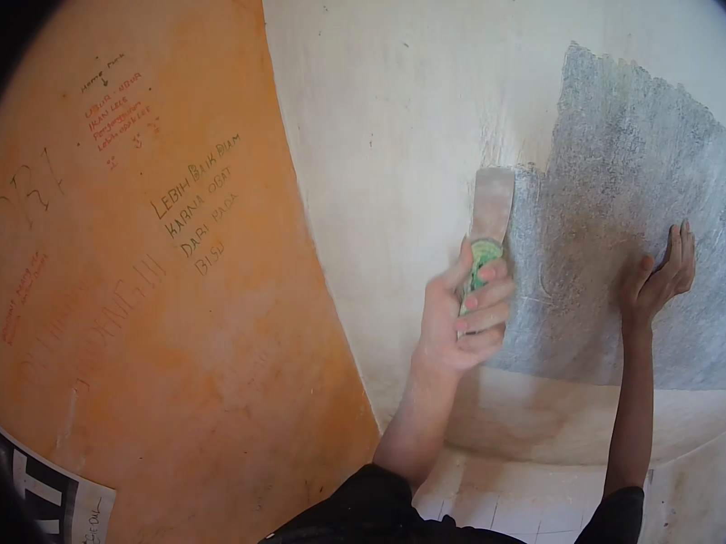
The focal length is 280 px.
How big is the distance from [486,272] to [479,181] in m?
0.096

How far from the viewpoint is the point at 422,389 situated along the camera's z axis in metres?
0.283

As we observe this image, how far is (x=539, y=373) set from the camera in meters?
0.445

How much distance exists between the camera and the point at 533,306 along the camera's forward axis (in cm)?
35.0

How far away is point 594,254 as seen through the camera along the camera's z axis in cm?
25.3

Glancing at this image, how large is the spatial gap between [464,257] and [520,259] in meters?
0.112

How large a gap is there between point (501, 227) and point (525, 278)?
12.2 cm

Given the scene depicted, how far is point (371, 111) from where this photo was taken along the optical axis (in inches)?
10.11

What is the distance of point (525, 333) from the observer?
39.2 centimetres

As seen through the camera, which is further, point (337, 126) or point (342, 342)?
point (342, 342)

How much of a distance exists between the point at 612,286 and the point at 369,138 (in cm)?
36.5

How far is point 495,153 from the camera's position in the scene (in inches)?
9.34

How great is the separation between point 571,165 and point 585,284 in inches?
6.79

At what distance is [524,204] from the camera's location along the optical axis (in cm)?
26.0

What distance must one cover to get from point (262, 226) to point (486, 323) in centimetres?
26.7

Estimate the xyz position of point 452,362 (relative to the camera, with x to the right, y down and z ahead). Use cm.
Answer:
(8.6, 8.8, 25.3)

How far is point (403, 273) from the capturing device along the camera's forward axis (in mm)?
410

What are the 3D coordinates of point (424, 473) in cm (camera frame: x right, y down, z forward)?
(8.3, 29.2, 32.1)

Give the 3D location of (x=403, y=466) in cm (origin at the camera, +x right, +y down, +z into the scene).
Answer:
(4.9, 26.4, 30.8)
